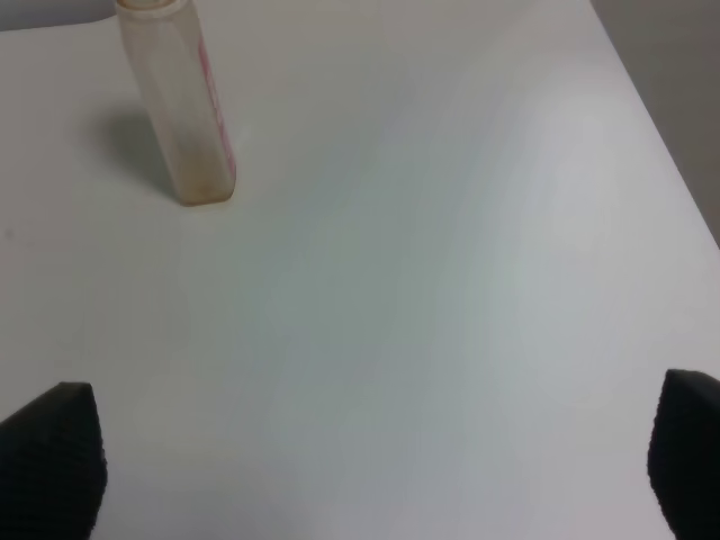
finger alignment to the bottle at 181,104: 0.105 meters to the left, 0.015 meters up
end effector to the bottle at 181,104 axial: 0.303 meters
